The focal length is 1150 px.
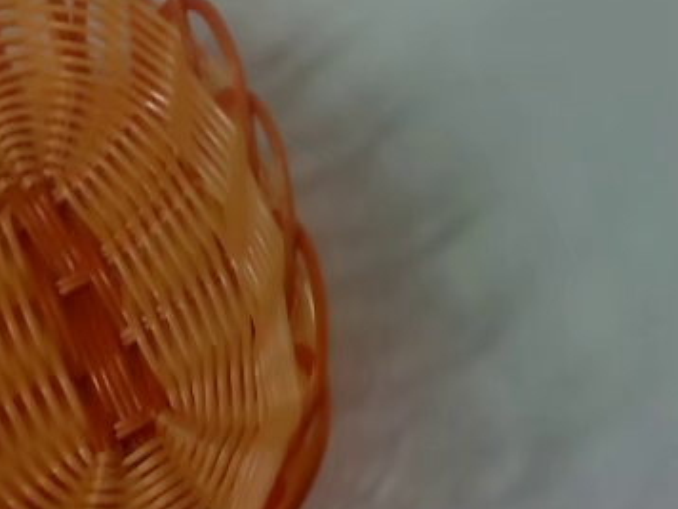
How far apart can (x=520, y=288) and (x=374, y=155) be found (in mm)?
51

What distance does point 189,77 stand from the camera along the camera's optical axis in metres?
0.26

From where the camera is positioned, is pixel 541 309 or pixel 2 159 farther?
pixel 2 159

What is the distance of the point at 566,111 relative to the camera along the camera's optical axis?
0.866 ft

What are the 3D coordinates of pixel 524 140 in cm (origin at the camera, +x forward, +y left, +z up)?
(26.4, -4.3, 2.6)

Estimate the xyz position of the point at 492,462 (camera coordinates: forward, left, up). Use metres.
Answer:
(0.235, -0.031, -0.043)

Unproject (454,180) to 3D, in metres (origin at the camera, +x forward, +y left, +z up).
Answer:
(0.265, -0.027, 0.017)

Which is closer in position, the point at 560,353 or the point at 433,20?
the point at 560,353

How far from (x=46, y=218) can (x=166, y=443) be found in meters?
0.07

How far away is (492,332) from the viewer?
0.25 metres

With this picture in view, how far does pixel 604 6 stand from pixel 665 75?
0.082ft

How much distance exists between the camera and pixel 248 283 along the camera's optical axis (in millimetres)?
249

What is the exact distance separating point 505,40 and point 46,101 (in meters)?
0.11

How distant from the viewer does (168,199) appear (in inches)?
10.64

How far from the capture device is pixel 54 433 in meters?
0.26

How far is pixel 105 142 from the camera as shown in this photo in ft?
0.92

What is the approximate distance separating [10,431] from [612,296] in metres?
0.13

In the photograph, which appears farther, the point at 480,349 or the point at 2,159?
the point at 2,159

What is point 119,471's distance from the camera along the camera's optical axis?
0.25m

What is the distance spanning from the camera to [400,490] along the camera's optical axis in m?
0.24

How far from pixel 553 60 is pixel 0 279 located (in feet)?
0.46
